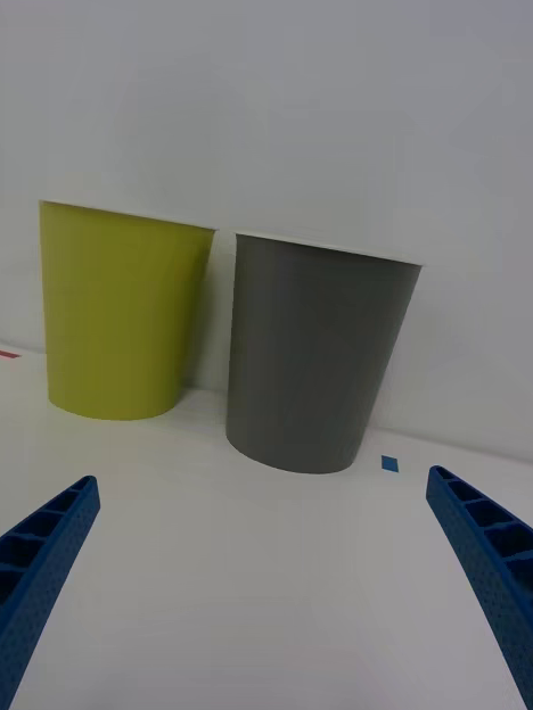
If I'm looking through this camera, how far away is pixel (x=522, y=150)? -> about 51 cm
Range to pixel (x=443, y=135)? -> about 52 cm
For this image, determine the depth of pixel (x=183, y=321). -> about 52 cm
